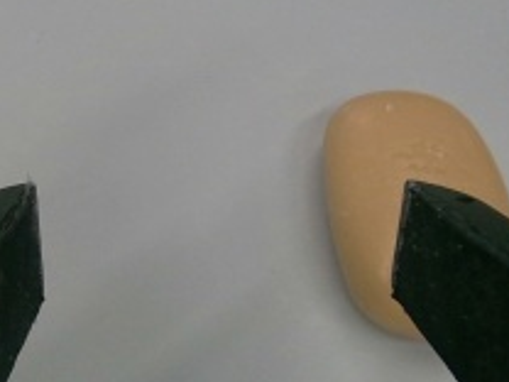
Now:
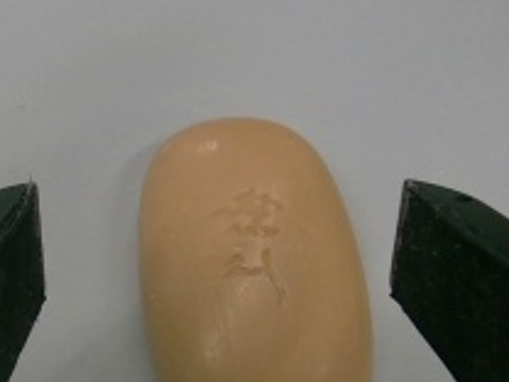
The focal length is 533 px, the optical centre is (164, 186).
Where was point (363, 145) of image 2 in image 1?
[502, 115]
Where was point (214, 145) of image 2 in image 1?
[385, 100]
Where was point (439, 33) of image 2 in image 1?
out of view
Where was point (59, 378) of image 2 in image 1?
[256, 273]
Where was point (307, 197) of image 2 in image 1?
[467, 142]
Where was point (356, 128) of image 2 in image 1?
[495, 101]
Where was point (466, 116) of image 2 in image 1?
out of view
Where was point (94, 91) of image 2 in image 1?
[266, 60]
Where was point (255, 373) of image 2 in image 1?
hidden
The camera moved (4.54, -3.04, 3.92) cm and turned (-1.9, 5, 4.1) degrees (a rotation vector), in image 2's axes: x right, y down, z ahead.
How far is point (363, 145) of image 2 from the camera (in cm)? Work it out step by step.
In image 1: (502, 115)
Lens distortion: small
With the camera's turn undone = (502, 115) rotated by (1.9, -5, -4.1) degrees = (436, 79)
Shift in x = 436 - 363 = 73 px
Pixels from centre = 436 - 164 = 272 px
Depth = (focal length * move right - pixels from centre * move ahead) / shift = (533 * 4.54 - 272 * 3.92) / 73 = (2419.82 - 1066.24) / 73 = 1353.58 / 73 = 18.5 cm
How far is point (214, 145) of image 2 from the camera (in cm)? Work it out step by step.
In image 1: (385, 100)
Lens distortion: small
With the camera's turn undone = (385, 100) rotated by (1.9, -5, -4.1) degrees = (326, 71)
Shift in x = 326 - 214 = 112 px
Pixels from centre = 326 - 164 = 162 px
Depth = (focal length * move right - pixels from centre * move ahead) / shift = (533 * 4.54 - 162 * 3.92) / 112 = (2419.82 - 635.04) / 112 = 1784.78 / 112 = 15.9 cm
